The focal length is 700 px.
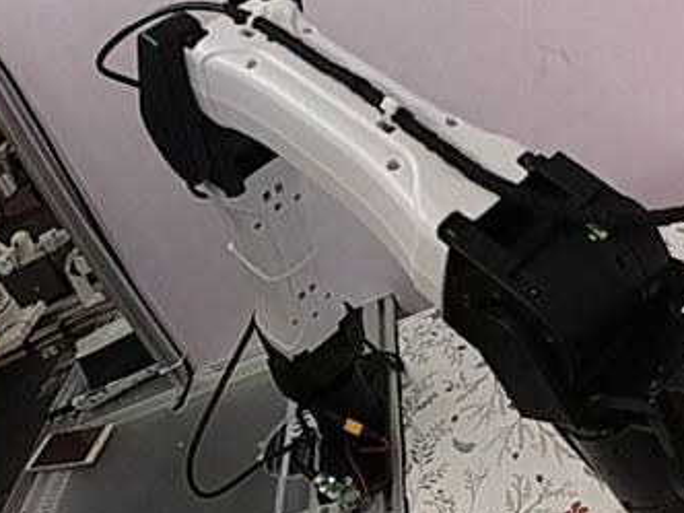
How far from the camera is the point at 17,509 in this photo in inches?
32.72

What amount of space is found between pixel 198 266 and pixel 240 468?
0.860 ft

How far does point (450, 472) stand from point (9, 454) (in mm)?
2627

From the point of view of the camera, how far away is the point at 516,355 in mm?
247

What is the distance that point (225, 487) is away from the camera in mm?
686

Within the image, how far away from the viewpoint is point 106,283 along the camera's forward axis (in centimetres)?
84.0

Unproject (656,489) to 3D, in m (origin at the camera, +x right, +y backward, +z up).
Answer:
(0.127, -0.255, -0.094)

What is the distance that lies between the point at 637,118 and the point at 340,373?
1.463 feet

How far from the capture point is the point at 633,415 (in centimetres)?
24.2

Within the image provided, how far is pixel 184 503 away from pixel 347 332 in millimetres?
277

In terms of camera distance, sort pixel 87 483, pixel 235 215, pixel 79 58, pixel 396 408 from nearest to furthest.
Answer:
pixel 235 215 < pixel 396 408 < pixel 79 58 < pixel 87 483

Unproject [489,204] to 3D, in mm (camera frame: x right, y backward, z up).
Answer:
(55, -258, 19)

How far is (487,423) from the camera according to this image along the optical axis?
0.601 meters

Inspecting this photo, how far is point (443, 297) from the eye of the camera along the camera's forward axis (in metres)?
0.272

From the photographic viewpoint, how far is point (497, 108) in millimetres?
749

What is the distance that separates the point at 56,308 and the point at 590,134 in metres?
1.102

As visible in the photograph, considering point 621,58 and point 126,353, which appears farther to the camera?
point 126,353

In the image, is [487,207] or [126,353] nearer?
[487,207]

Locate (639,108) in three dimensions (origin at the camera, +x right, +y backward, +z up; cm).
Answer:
(33.6, -74.1, 17.2)

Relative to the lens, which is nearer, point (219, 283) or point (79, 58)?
point (79, 58)

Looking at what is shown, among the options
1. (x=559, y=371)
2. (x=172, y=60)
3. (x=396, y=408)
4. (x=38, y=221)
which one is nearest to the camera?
(x=559, y=371)

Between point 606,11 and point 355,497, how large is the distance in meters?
0.558

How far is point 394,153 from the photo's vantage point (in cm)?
27.6
